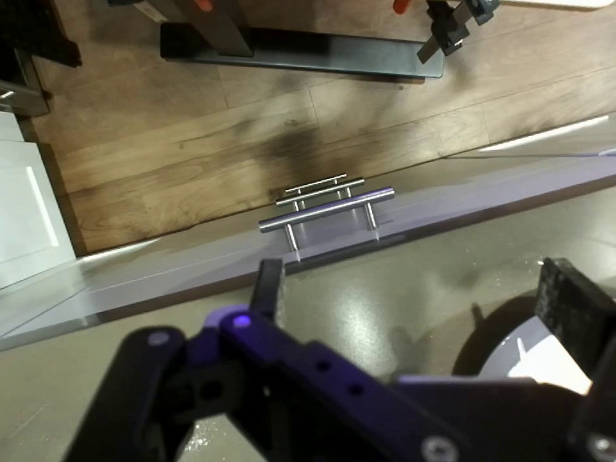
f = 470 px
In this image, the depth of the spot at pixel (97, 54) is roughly 1.3 m.
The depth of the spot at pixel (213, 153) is 1.4 m.
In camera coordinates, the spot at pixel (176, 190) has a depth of 1.4 m.
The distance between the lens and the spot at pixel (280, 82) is 1.4 m.
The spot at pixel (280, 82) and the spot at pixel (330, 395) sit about 1.4 m from each other.
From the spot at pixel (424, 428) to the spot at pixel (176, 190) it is 1.4 m.
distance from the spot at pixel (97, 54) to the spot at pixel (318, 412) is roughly 1.5 m
